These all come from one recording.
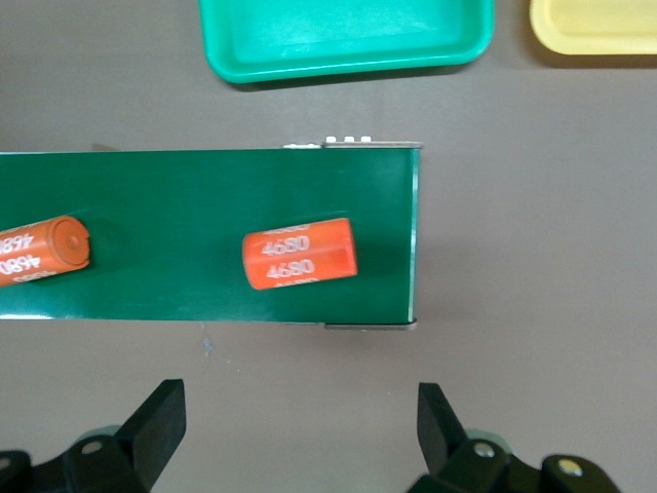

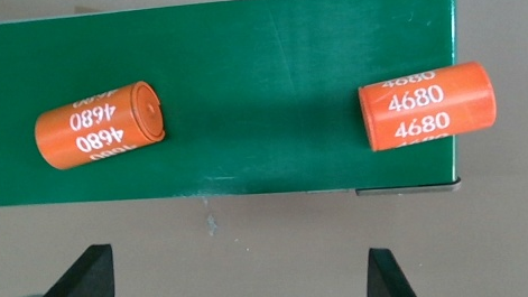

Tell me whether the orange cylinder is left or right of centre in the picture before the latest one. left
